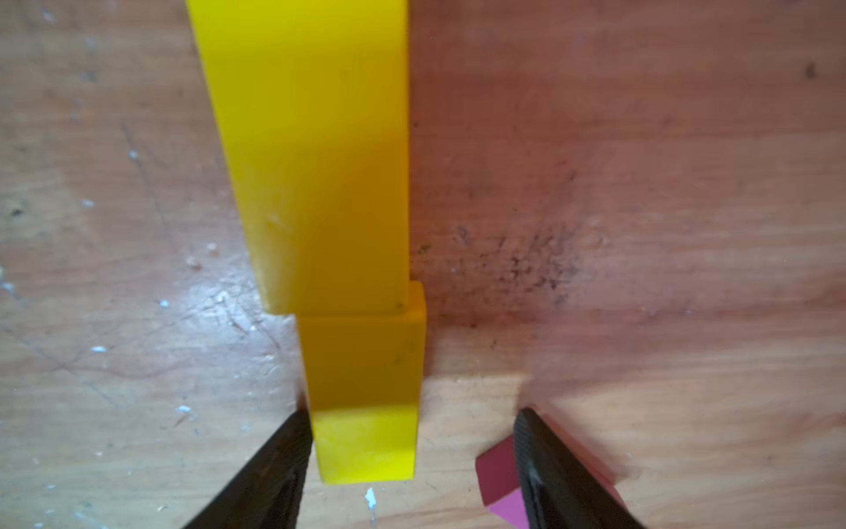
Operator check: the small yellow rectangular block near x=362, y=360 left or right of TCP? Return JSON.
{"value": "left"}

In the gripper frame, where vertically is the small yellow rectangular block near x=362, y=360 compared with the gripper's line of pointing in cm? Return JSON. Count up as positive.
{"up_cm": 3.7}

